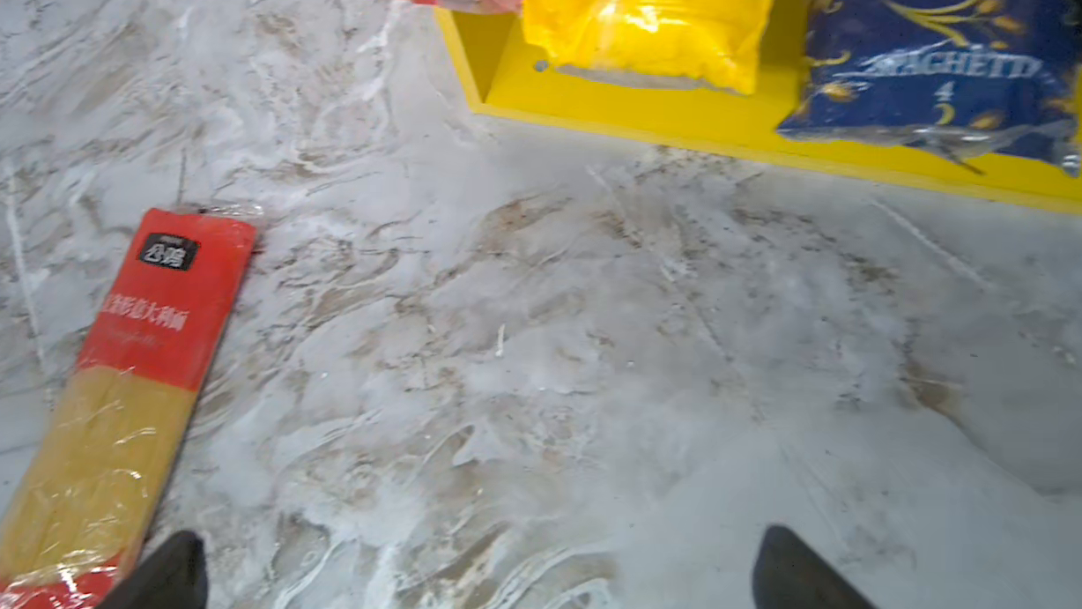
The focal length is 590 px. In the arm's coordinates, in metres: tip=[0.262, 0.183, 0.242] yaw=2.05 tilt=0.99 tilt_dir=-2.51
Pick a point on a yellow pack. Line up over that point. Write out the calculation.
Yellow pack: pixel (662, 8)
Spot straight below the gripper: (586, 565)
Error right in the image ≈ 0.052 m
Error up in the image ≈ 0.151 m
Image right, in the arm's axes = (cos(yaw), sin(yaw)) = (cos(2.05), sin(2.05)) = (-0.461, 0.887)
Image up, in the arm's axes = (-sin(yaw), cos(yaw)) = (-0.887, -0.461)
Move = error right × image right + error up × image up = 0.052 × (-0.461, 0.887) + 0.151 × (-0.887, -0.461) = (-0.158, -0.023) m
Target = tip + move = (0.262, 0.183) + (-0.158, -0.023) = (0.104, 0.160) m
Length of the move = √((-0.158)² + (-0.023)²) = 0.160 m
Lined up before the move (within 0.02 m)? 0.160 ≥ 0.02, so no
